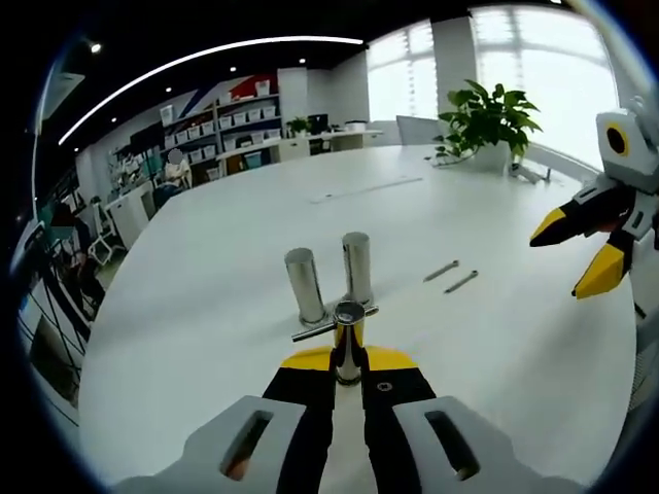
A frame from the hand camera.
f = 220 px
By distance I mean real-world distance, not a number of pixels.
How much distance lies between point 195,142 and point 348,246, point to point?
Answer: Around 5.166 m.
How much distance lies between point 495,117 and point 223,325, point to point?
Answer: Around 0.906 m.
How much distance lies between point 303,322 and point 344,107, point to point?
Answer: Around 5.333 m.
checking depth order, point 320,70 or point 195,142 nearer the camera?
Answer: Point 195,142.
Identify whichever of point 223,325 and point 495,117 lies farther from the camera.
Answer: Point 495,117.
So how far away from us is point 303,322 in this picture?
Answer: Around 0.171 m.
